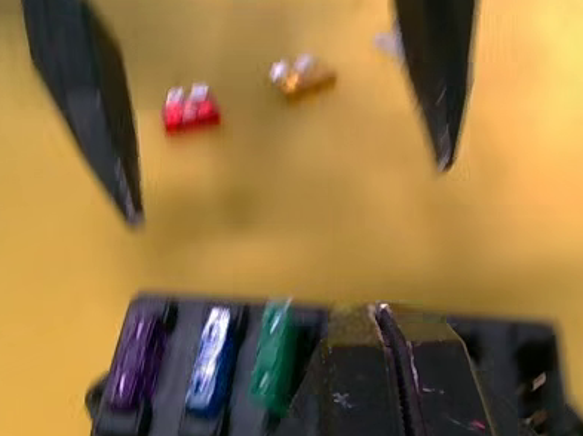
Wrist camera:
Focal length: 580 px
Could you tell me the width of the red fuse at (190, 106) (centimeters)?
1.8 cm.
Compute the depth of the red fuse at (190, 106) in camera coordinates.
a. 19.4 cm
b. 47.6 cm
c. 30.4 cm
a
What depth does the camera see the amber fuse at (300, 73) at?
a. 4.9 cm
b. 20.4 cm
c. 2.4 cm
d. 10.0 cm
b
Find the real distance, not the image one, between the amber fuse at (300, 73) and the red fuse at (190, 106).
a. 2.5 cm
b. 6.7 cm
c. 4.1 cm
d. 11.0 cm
c
